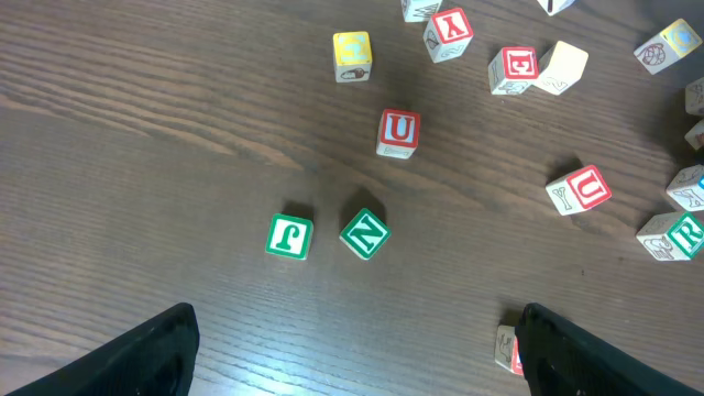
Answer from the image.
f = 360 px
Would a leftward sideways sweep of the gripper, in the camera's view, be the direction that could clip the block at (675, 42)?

no

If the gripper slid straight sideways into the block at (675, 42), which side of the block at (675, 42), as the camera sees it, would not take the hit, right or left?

right

